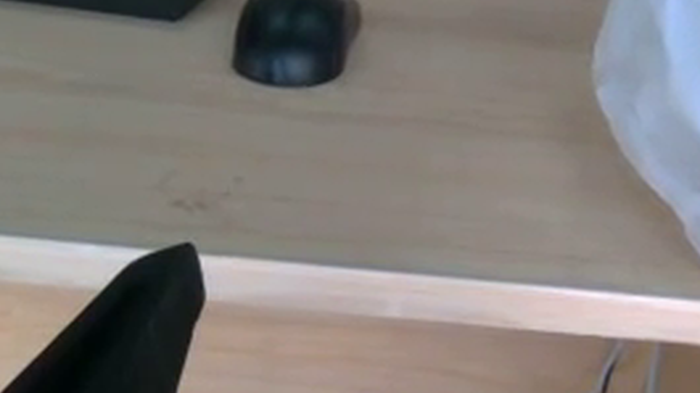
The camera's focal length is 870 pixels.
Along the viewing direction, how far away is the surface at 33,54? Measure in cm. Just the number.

44

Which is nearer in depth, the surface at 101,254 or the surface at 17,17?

surface at 101,254

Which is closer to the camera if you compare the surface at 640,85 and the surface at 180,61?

surface at 640,85

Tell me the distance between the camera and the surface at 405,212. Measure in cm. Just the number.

32

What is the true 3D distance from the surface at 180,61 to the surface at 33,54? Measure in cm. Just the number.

7

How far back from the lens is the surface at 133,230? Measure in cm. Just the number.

30

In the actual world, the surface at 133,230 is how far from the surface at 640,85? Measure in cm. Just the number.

19

